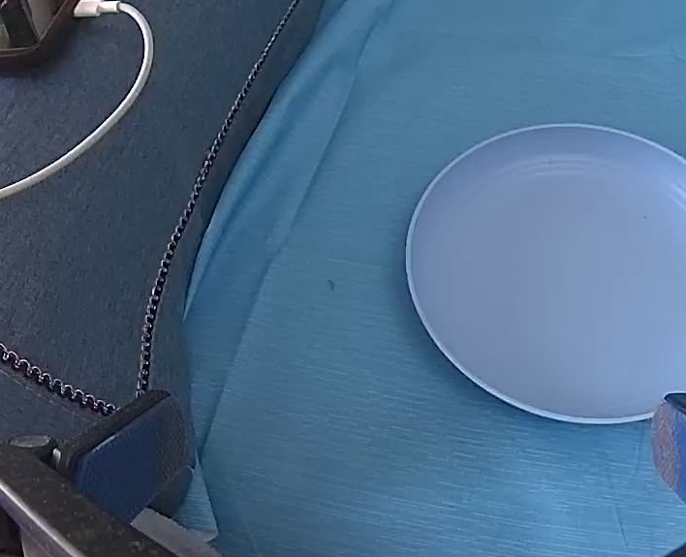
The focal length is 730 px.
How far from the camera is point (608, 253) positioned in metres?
0.39

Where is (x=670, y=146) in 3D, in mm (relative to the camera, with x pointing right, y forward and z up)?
(215, 436, 86)

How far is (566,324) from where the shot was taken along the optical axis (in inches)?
14.52

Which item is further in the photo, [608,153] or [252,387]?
[608,153]

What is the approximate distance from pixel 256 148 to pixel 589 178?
0.21 metres

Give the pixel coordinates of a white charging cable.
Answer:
(56, 160)

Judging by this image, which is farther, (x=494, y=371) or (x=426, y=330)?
(x=426, y=330)

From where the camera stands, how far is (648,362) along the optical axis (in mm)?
349

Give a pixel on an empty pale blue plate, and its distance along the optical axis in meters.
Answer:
(584, 271), 0.385 meters

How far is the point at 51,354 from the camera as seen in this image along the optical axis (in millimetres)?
288

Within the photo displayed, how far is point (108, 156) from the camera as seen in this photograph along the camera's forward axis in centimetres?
32.6

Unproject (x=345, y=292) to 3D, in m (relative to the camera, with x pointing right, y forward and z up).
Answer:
(0.001, 0.404, -0.008)

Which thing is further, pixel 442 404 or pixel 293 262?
pixel 293 262

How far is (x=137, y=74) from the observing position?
32.5cm

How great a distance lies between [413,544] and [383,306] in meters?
0.13

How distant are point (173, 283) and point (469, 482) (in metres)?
0.19

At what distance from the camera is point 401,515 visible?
13.13 inches

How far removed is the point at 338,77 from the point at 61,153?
244 millimetres

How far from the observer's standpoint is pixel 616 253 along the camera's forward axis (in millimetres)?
388
